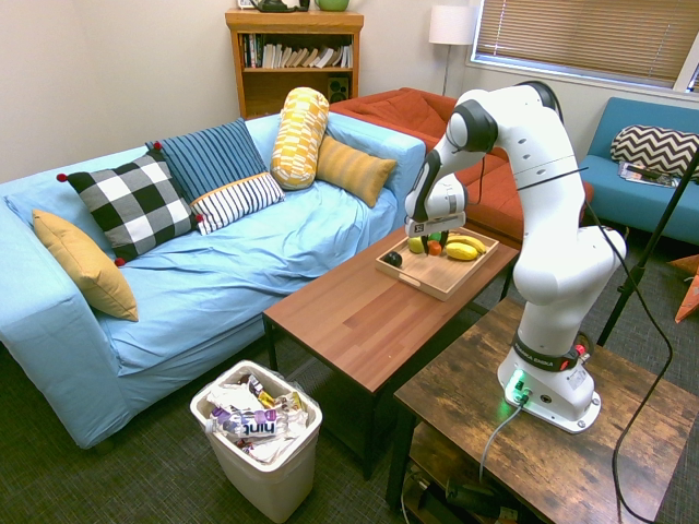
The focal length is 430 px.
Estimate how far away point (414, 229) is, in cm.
139.5
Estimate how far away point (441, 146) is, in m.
1.07
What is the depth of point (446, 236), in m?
1.45
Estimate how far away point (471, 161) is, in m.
1.05
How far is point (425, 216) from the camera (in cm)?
120.7
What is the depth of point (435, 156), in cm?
107.7
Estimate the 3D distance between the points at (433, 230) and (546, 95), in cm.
62.0
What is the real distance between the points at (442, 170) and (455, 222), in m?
0.37
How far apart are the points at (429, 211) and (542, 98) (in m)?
0.43
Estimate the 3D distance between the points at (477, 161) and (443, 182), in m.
0.19
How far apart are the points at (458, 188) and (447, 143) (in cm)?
20.0
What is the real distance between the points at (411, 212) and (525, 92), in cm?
46.3
